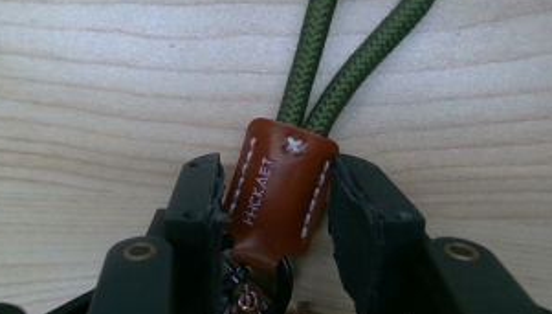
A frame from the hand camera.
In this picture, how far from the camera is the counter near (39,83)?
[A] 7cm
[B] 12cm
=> B
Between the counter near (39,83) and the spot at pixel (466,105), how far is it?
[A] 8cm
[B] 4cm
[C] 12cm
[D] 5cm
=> C
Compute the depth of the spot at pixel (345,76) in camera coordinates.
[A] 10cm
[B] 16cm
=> A
